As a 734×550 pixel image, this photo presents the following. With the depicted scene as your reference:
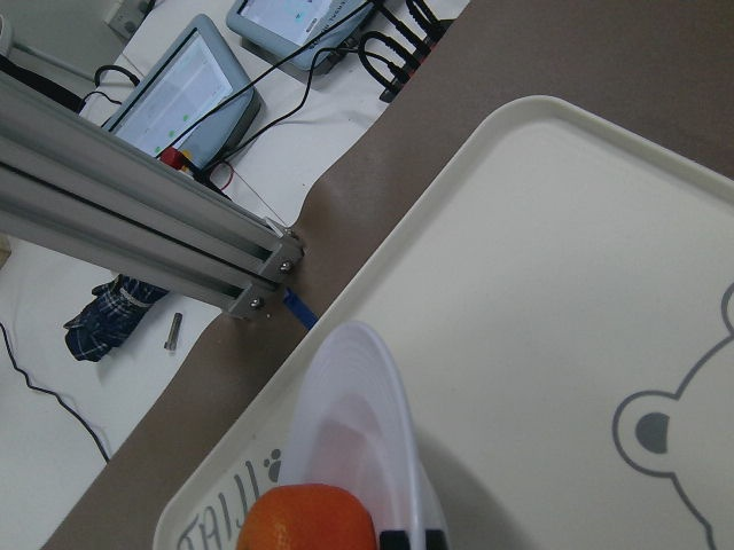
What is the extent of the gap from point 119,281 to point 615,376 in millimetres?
525

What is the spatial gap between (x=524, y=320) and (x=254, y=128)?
1.481 ft

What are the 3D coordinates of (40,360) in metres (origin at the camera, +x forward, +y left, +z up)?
(0.727, 0.450, -0.120)

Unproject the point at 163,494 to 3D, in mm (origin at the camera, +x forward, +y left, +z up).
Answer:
(370, 143, -155)

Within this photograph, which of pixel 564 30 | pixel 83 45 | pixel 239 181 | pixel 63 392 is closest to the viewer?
pixel 564 30

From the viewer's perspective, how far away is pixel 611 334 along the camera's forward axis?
24.8 centimetres

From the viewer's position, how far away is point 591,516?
9.03 inches

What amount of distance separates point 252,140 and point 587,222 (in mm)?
441

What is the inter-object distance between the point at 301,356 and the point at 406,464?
0.636 ft

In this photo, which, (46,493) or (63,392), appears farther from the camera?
(63,392)

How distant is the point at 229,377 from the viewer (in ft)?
1.211

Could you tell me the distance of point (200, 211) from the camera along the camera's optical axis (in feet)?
0.996

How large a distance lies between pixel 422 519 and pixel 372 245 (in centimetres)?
21.6

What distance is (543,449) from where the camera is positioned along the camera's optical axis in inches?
9.76

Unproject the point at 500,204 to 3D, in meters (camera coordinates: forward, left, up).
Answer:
(0.300, -0.075, 0.039)

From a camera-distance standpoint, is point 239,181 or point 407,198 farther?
point 239,181

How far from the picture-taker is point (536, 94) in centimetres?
31.0

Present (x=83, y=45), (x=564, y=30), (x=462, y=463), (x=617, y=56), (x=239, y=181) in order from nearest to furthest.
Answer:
(x=462, y=463) < (x=617, y=56) < (x=564, y=30) < (x=239, y=181) < (x=83, y=45)

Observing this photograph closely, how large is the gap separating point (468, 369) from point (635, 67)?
18.5 centimetres

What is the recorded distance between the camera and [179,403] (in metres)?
0.389

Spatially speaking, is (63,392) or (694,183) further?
(63,392)

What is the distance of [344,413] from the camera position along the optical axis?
0.795 ft

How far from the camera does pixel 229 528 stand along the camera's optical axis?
329 millimetres
